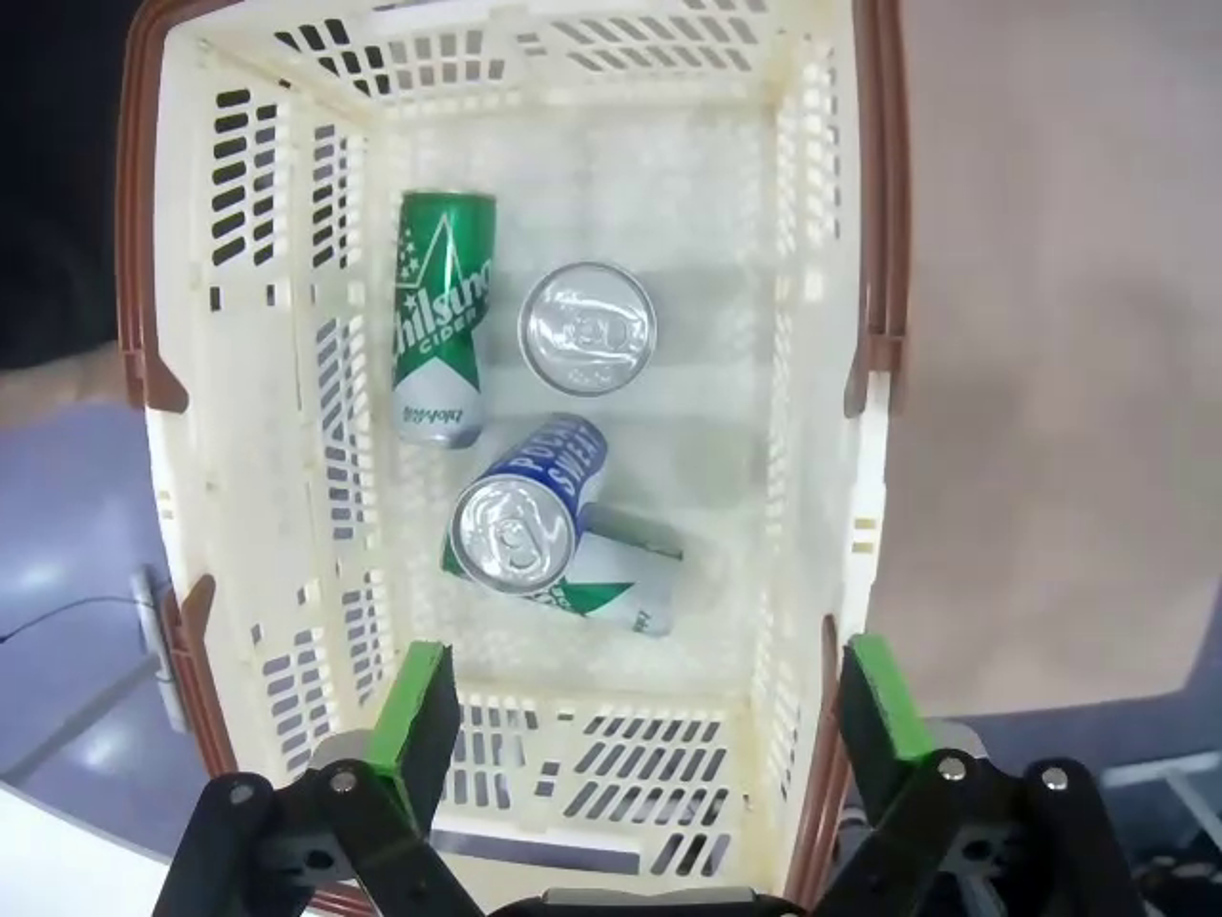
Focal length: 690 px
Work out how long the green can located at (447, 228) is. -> close to 130 mm
